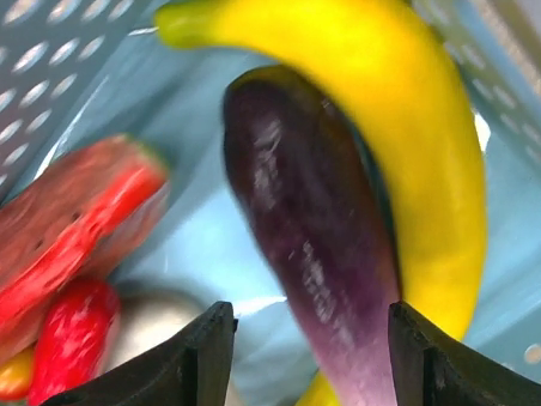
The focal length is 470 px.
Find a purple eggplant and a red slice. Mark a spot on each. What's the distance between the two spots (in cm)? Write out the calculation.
Purple eggplant: pixel (297, 177), depth: about 13.6 cm
Red slice: pixel (97, 201), depth: about 12.4 cm
Gap in the image plane: about 5.3 cm
Depth gap = 13.6 - 12.4 = 1.2 cm
Distance = sqrt(gap in the image plane^2 + depth gap^2) = sqrt(5.3^2 + 1.2^2) = 5.4 cm
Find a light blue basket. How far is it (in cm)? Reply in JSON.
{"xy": [36, 71], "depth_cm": 11.3}
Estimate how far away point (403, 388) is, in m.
0.12
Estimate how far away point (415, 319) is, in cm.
12.6
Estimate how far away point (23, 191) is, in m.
0.16
